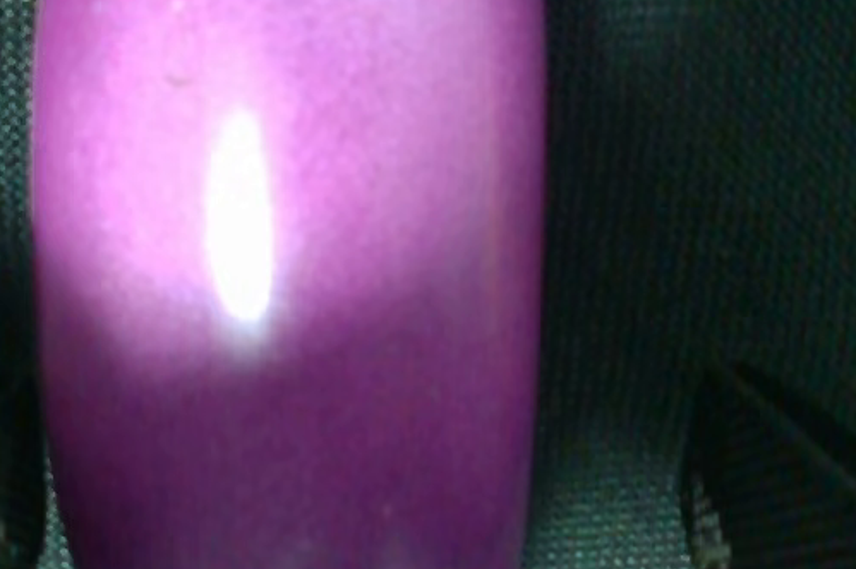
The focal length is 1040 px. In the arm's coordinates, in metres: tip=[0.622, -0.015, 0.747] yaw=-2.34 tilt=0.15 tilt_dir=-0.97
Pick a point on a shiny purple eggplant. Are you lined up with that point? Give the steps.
Shiny purple eggplant: at (289, 93)
Spot straight below the gripper: (358, 439)
Gap right in the picture ≈ -0.007 m
Gap up in the picture ≈ 0.046 m
Picture right, in the arm's axes = (cos(yaw), sin(yaw)) = (cos(-2.34), sin(-2.34)) = (-0.696, -0.718)
Picture up, in the arm's axes = (-sin(yaw), cos(yaw)) = (0.718, -0.696)
Move = gap right · picture right + gap up · picture up = -0.007 · (-0.696, -0.718) + 0.046 · (0.718, -0.696) = (0.038, -0.027) m
Goal = tip + move = (0.622, -0.015) + (0.038, -0.027) = (0.660, -0.042) m
Length of the move = √(0.038² + (-0.027)²) = 0.047 m
Lined up (within 0.02 m)? 0.047 ≥ 0.02, so no
